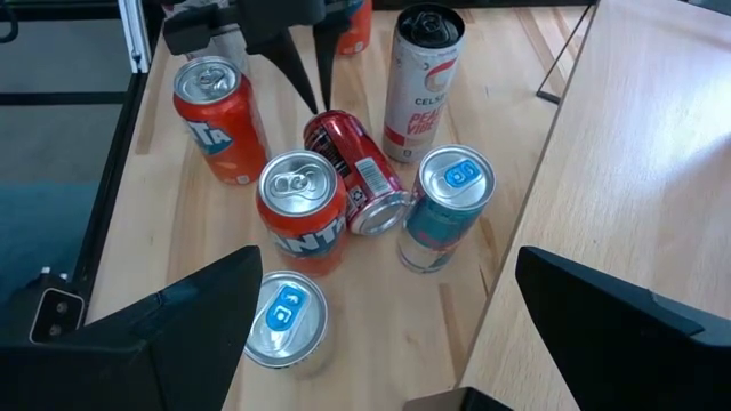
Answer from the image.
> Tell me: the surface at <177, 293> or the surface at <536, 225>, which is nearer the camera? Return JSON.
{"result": "surface at <177, 293>"}
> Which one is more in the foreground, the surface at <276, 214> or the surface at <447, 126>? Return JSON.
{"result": "surface at <276, 214>"}
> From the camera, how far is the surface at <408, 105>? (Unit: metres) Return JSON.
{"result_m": 0.333}
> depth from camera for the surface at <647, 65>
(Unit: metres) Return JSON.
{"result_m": 0.292}
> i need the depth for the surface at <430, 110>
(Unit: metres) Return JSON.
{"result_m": 0.334}
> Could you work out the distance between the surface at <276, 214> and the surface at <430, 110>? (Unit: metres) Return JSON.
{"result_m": 0.172}
